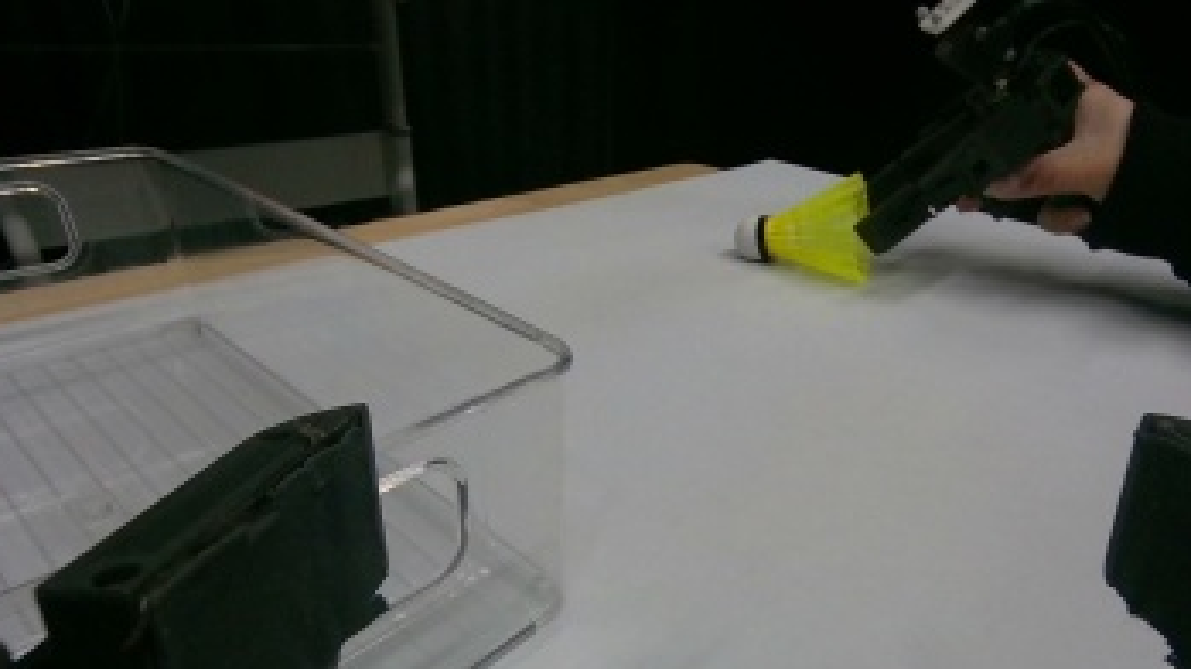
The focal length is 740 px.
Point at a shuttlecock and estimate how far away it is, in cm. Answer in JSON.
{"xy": [810, 237], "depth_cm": 44.5}
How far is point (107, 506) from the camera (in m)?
0.229
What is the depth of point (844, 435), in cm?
30.0
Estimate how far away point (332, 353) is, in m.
0.254
